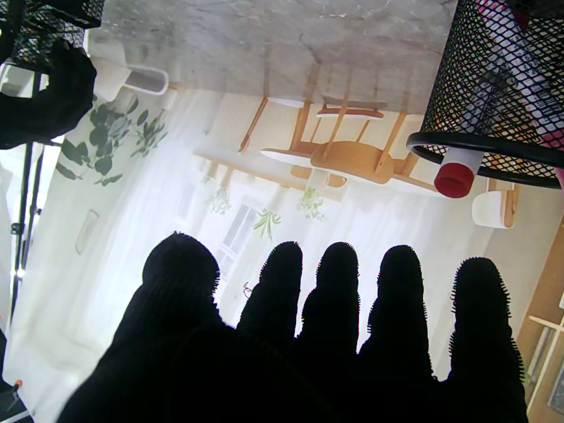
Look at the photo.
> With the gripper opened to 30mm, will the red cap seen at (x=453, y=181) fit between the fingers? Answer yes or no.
Yes
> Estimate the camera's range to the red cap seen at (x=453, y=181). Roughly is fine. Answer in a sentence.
I'd say 128mm.
